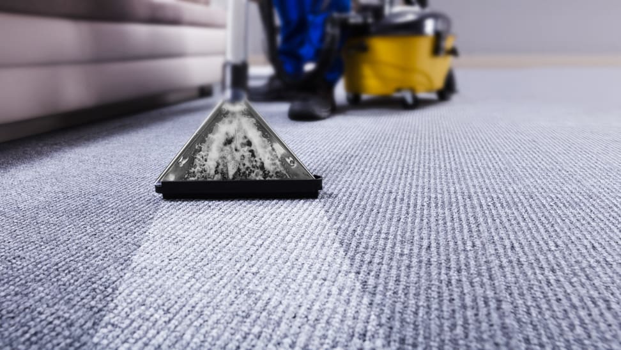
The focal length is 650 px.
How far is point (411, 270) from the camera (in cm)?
81.8
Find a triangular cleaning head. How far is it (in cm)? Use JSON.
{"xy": [236, 160], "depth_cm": 100.6}
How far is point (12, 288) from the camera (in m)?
0.79
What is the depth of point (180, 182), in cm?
99.4
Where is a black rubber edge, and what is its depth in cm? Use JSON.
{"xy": [241, 189], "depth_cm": 99.9}
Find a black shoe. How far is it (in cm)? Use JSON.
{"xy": [272, 91], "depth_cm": 205.0}
